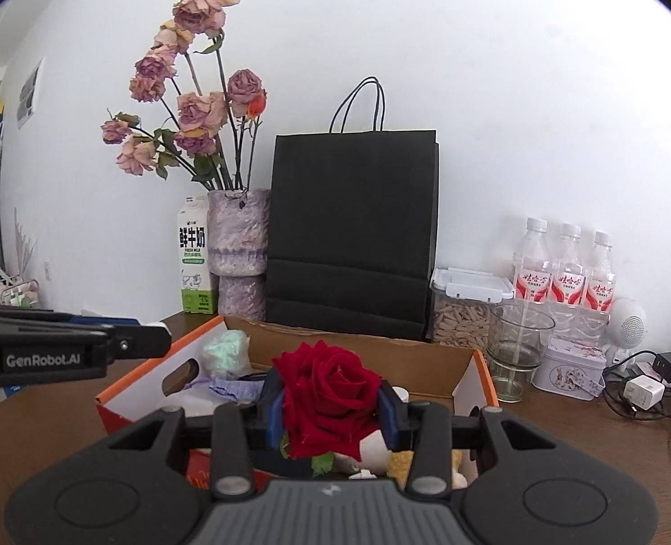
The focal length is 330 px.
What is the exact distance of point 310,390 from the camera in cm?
12.0

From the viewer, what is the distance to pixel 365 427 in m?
0.12

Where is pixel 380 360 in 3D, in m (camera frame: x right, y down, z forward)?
(0.055, 0.105, 0.388)

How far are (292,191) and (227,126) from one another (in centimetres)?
19.6

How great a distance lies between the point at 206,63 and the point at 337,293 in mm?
625

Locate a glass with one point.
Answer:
(517, 348)

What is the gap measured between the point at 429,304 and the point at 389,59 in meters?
0.43

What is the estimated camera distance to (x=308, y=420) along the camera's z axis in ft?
0.38

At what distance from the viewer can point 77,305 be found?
3.489 ft

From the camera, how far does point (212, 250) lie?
22.21 inches

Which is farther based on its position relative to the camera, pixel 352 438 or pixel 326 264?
pixel 326 264

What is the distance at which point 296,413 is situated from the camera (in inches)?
4.60

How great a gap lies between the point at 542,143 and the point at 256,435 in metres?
0.57

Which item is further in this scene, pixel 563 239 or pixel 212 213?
pixel 212 213

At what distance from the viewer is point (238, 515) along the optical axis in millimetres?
43

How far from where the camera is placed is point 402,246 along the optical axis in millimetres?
448

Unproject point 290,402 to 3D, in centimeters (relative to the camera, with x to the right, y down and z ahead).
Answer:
(-1.7, 4.8, 11.7)

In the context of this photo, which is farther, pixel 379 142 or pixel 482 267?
pixel 482 267
